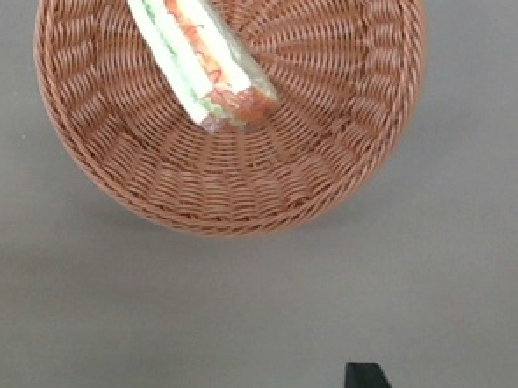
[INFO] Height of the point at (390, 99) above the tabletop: 0.05m
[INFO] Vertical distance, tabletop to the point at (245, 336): 0.00m
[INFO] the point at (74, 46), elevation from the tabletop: 0.03m
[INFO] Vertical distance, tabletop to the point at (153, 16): 0.07m
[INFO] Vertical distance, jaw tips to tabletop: 0.43m
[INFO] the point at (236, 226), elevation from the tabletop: 0.05m
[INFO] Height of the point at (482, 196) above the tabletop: 0.00m
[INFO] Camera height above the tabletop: 0.57m
